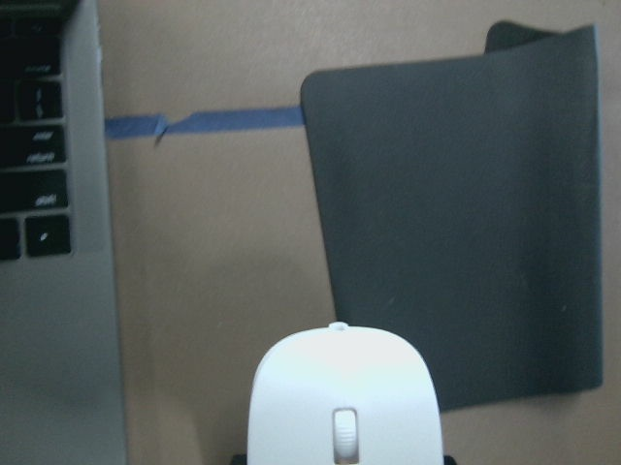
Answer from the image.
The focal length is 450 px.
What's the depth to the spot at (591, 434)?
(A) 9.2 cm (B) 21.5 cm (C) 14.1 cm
B
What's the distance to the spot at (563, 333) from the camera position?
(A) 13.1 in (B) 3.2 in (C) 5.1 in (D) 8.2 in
D
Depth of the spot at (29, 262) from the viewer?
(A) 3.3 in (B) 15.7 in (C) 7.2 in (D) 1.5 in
C
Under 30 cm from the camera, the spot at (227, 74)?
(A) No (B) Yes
B
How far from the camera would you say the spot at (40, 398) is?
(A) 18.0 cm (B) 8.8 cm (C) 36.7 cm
A
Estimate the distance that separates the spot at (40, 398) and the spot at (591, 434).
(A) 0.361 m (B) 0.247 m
B
